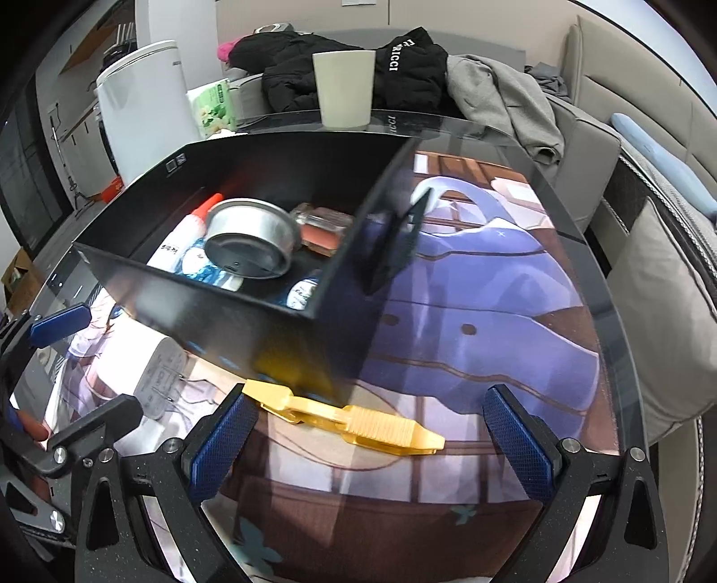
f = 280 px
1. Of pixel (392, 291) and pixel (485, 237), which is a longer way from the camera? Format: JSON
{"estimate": "pixel (485, 237)"}
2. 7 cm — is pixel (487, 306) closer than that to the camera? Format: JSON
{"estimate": false}
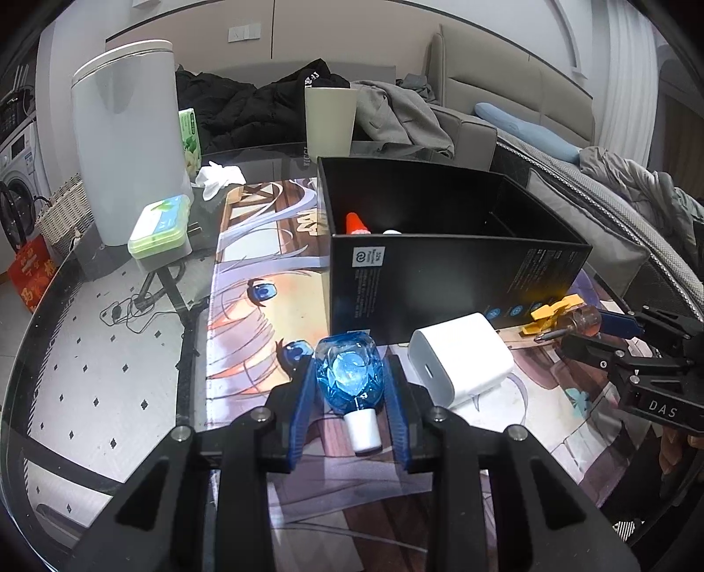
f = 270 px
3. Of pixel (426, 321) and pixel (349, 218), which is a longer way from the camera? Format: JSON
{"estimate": "pixel (349, 218)"}
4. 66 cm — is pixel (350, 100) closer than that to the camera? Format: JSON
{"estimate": true}
